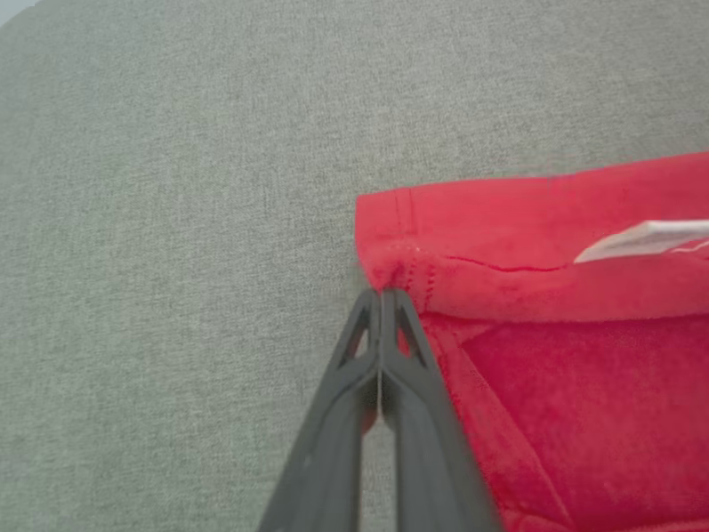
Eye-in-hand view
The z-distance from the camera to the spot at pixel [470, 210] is 14 cm.
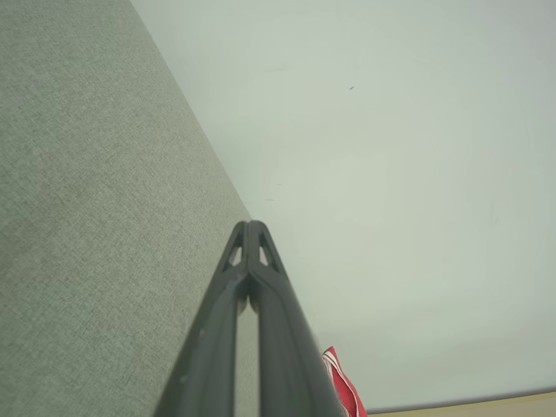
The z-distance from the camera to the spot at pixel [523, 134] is 57 cm.
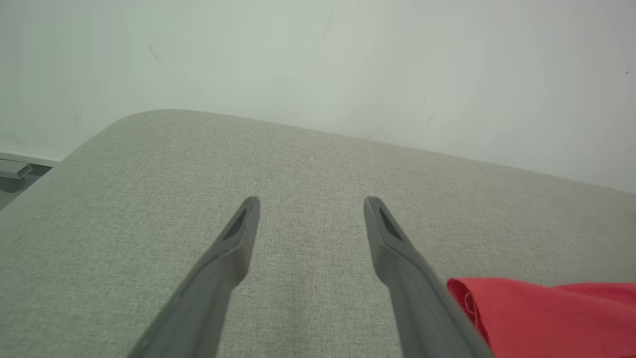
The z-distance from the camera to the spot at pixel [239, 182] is 26 cm.
